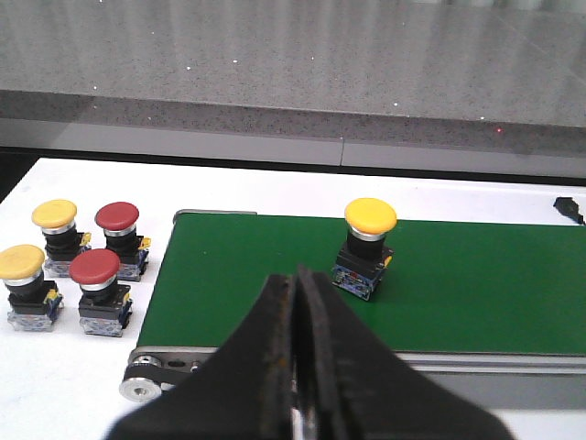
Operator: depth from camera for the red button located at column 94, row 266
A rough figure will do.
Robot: Depth: 36 cm.
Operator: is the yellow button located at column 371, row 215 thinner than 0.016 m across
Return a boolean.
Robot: False
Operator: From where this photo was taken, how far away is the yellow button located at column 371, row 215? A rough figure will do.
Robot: 32 cm from the camera.
